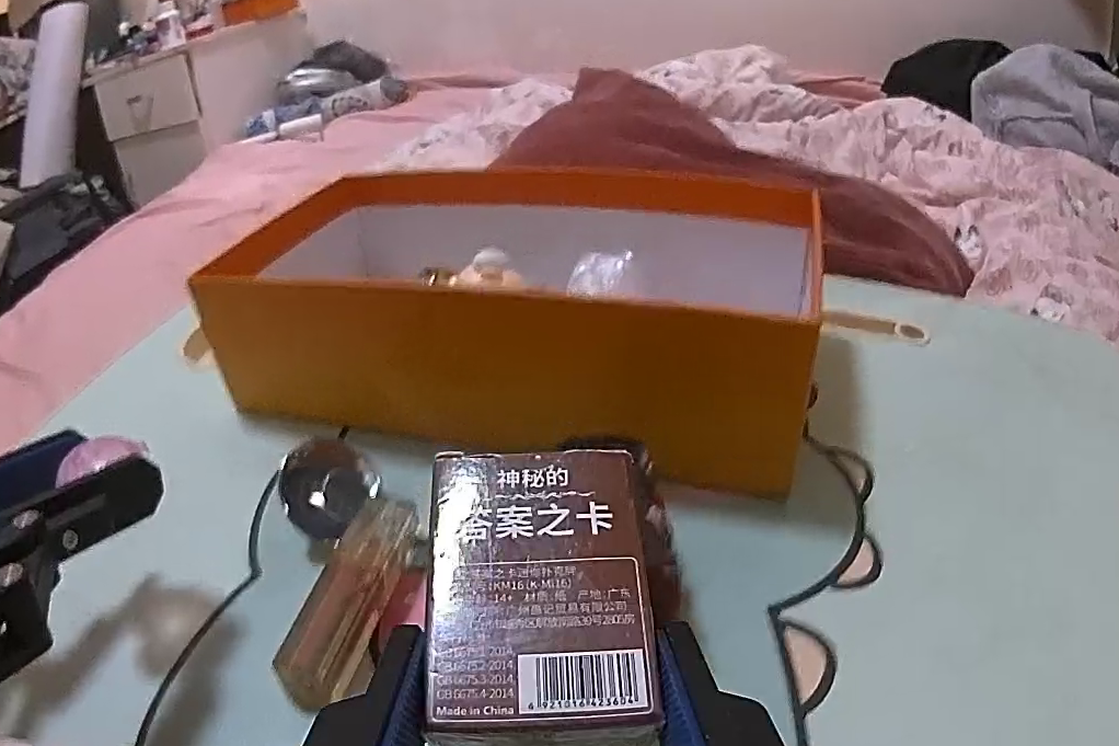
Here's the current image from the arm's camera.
(1) The brown card box at (541,592) or the small figurine at (486,268), farther from camera?
Solution: The small figurine.
(2) Grasp planning: width of the brown card box at (541,592)?
Solution: 3.9 centimeters.
